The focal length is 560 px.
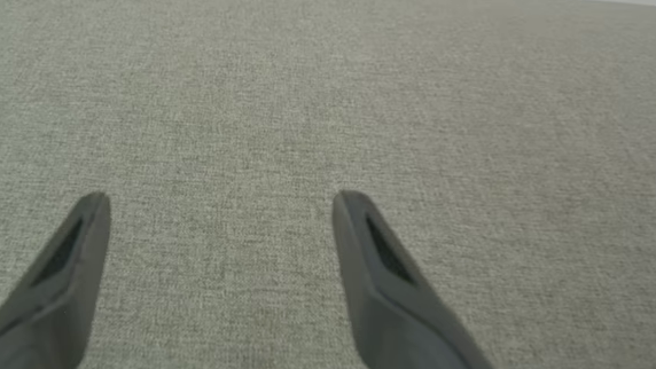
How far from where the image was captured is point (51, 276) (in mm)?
78

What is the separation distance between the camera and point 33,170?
0.203 meters

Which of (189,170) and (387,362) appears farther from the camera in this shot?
(189,170)

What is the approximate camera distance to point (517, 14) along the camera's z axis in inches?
15.74

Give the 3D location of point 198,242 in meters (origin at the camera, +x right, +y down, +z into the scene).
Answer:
(-0.045, 0.021, 0.195)

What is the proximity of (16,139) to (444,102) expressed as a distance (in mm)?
197

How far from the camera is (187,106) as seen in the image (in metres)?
0.248

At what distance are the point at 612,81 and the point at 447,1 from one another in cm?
12.1

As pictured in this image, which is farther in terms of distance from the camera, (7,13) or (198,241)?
(7,13)

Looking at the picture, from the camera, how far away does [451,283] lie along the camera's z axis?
0.668 feet

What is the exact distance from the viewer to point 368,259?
8.9 cm

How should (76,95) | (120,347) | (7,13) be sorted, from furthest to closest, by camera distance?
(7,13)
(76,95)
(120,347)

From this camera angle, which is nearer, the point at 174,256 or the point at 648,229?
the point at 174,256

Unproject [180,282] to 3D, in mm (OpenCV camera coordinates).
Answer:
(-49, 33, 182)

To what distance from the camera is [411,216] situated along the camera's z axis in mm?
222

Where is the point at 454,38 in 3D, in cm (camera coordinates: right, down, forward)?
(7.3, -8.6, 34.6)

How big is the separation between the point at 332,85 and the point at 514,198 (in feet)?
0.318

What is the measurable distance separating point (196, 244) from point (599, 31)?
0.320 m

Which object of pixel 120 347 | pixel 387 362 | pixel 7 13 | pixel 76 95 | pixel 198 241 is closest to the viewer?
pixel 387 362

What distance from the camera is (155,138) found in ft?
0.750

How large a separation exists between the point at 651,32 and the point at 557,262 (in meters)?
0.265

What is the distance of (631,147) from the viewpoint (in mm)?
280

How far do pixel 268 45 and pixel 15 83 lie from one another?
0.132 m
